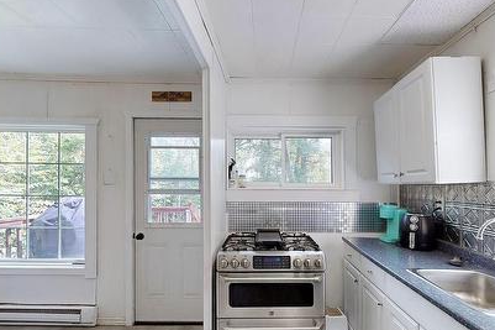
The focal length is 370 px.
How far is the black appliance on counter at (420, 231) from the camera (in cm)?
260.4
